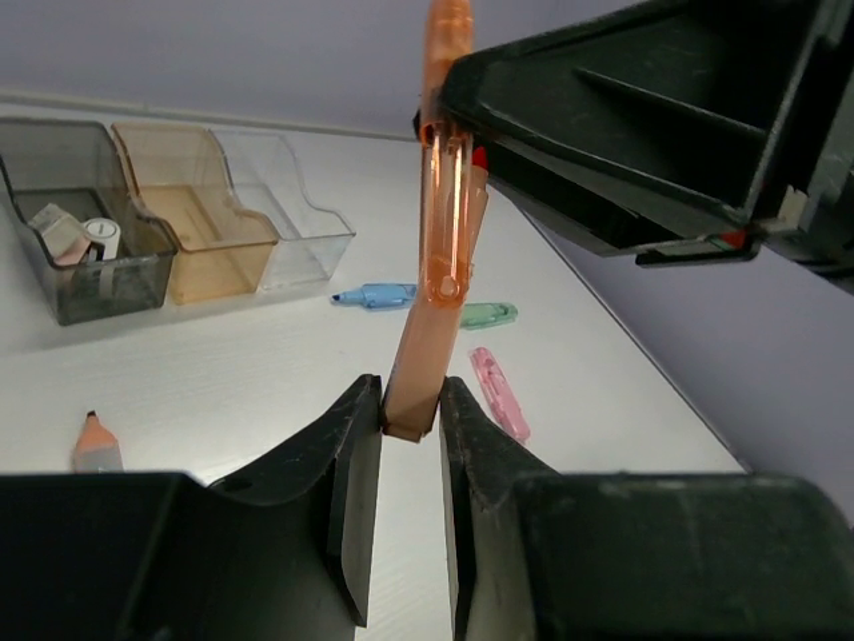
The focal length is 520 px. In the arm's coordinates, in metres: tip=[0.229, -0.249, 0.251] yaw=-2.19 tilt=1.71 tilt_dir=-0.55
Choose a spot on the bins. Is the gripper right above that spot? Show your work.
Bins: pixel (215, 255)
Spot straight below the gripper: (410, 384)
Offset right in the image: about -0.095 m
Offset up in the image: about 0.235 m
Image right, in the arm's axes = (cos(yaw), sin(yaw)) = (cos(-2.19), sin(-2.19)) = (-0.580, -0.814)
Image up, in the arm's axes = (-sin(yaw), cos(yaw)) = (0.814, -0.580)
Move = offset right * image right + offset up * image up = -0.095 * (-0.580, -0.814) + 0.235 * (0.814, -0.580) = (0.246, -0.059) m
New position = tip + move = (0.229, -0.249) + (0.246, -0.059) = (0.475, -0.308) m
Distance to move = sqrt(0.246^2 + (-0.059)^2) = 0.253 m
Lined up (within 0.02 m)? 0.253 >= 0.02, so no
